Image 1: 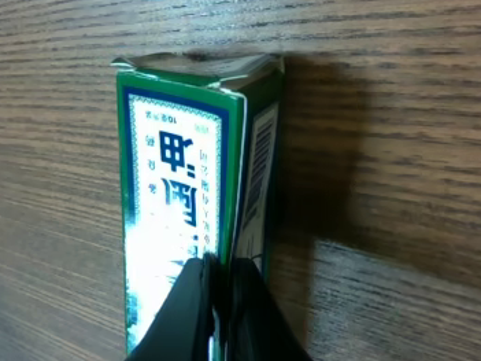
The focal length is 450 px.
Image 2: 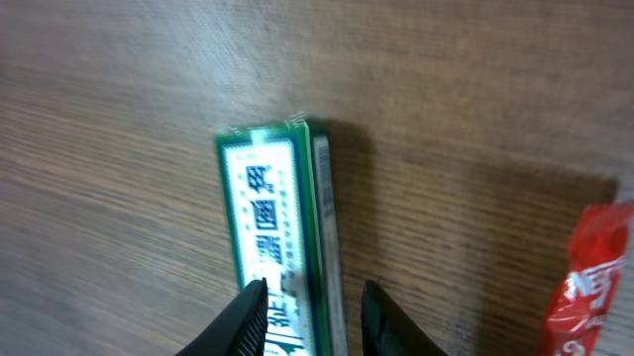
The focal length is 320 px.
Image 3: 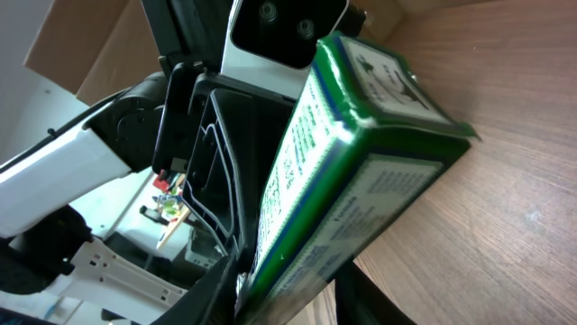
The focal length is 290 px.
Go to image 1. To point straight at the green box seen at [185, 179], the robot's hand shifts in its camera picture up.
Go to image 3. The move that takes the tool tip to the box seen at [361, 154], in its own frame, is 1.3 cm right, 5.1 cm up and 2.6 cm back.
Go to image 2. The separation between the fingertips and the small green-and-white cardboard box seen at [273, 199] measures 3.1 cm.
